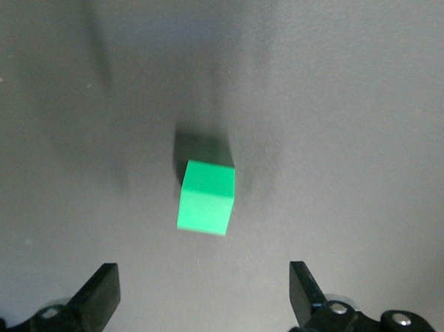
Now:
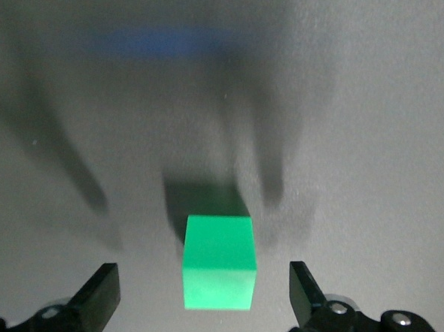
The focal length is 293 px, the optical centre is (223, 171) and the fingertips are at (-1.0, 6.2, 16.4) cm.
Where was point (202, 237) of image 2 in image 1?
[197, 176]
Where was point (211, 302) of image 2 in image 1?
[199, 223]
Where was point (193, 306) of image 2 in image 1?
[183, 225]
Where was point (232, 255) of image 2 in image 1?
[217, 187]
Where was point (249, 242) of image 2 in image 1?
[231, 182]
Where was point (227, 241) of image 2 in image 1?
[215, 179]
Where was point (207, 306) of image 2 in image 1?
[193, 226]
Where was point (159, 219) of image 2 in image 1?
[166, 162]
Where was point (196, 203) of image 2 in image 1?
[196, 152]
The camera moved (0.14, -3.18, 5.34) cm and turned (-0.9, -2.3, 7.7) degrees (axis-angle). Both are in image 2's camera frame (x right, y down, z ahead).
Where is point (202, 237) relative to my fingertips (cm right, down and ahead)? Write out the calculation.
Same point in image 1: (197, 176)
Lens distortion: small
Without the rotation = (197, 176) rotated by (0.9, 2.3, -7.7) degrees = (209, 174)
Parallax in y = 174 - 237 = -63 px
Pixels from centre = 174 - 171 = 3 px
Depth = (focal length · move down - pixels from centre · move ahead) / parallax = (293 · (-3.18) - 3 · 5.34) / (-63) = (-931.74 - 16.02) / (-63) = -947.76 / (-63) = 15.0 cm
Right of the camera = (x - centre x) · depth / focal length = (202 - 223) · 15.0 / 293 = -1.1 cm
Down from the camera = (y - centre y) · depth / focal length = (237 - 171) · 15.0 / 293 = 3.4 cm
Offset = (right, down, depth) - fingertips = (-1.1, 3.4, 15.0) - (-1.0, 6.2, 16.4) = (-0.1, -2.8, -1.4) cm
Between the fingers? no
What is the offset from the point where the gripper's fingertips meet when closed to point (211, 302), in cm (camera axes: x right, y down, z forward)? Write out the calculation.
Same point in image 1: (199, 223)
Lens distortion: small
Without the rotation = (199, 223) rotated by (0.9, 2.3, -7.7) degrees = (218, 220)
Parallax in y = 220 - 302 = -82 px
Pixels from centre = 220 - 171 = 49 px
Depth = (focal length · move down - pixels from centre · move ahead) / parallax = (293 · (-3.18) - 49 · 5.34) / (-82) = (-931.74 - 261.66) / (-82) = -1193.4 / (-82) = 14.6 cm
Right of the camera = (x - centre x) · depth / focal length = (211 - 223) · 14.6 / 293 = -0.6 cm
Down from the camera = (y - centre y) · depth / focal length = (302 - 171) · 14.6 / 293 = 6.5 cm
Offset = (right, down, depth) - fingertips = (-0.6, 6.5, 14.6) - (-1.0, 6.2, 16.4) = (0.4, 0.3, -1.8) cm
Between the fingers? yes
